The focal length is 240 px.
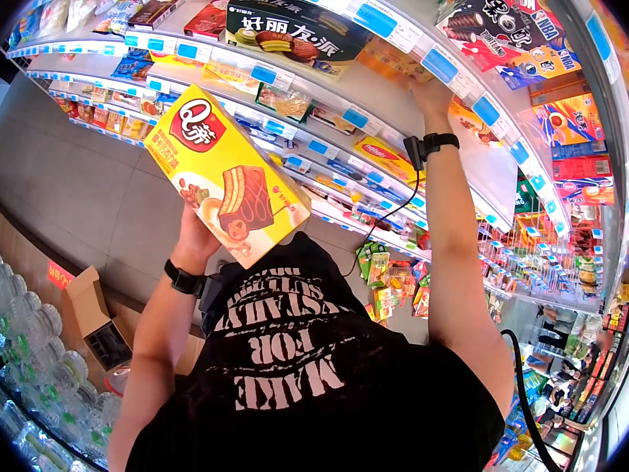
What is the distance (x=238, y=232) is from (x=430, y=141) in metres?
0.36

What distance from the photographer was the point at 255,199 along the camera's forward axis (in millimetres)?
265

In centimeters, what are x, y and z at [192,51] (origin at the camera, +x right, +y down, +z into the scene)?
(-24.7, -36.8, 33.1)

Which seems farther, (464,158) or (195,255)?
(464,158)

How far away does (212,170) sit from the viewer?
0.26 m

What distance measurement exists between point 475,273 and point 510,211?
522 millimetres

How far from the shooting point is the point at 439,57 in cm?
20.8

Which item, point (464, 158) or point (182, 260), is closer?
point (182, 260)

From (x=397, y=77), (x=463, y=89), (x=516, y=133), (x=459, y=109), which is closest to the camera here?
(x=463, y=89)

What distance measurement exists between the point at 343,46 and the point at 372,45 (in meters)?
0.12

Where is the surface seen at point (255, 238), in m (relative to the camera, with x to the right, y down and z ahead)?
(-0.069, 0.003, 0.276)

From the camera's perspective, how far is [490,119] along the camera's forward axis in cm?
25.0

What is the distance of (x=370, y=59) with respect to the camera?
1.284 ft

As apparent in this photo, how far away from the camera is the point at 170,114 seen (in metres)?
0.24

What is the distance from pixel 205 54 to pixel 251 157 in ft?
1.03

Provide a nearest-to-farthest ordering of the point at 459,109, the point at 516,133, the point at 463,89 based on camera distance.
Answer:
1. the point at 463,89
2. the point at 516,133
3. the point at 459,109

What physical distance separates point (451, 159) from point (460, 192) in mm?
60

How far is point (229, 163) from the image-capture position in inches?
10.02

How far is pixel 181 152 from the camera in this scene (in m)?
0.25

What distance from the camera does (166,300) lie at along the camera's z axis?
1.070 feet

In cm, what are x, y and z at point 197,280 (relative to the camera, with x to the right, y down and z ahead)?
(-19.2, 7.4, 35.9)

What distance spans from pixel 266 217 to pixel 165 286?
22.7 cm
